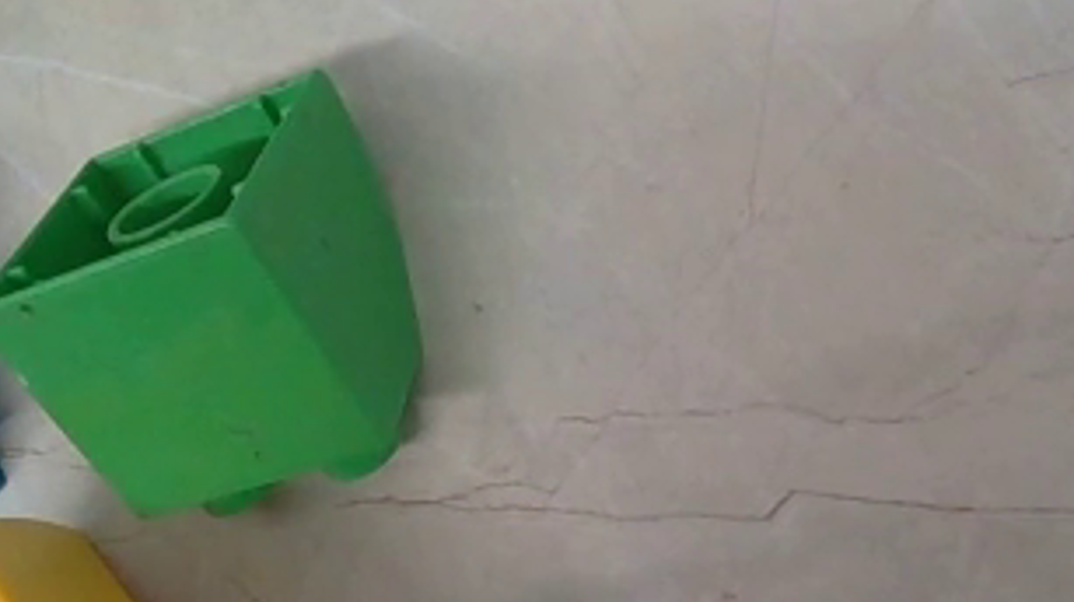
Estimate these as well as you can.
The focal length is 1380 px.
The tilted green lego at pixel [215, 306] — how wide is it in reality?
Answer: 4.0 centimeters
camera to the tilted green lego at pixel [215, 306] distance pls
Answer: 12.8 centimeters
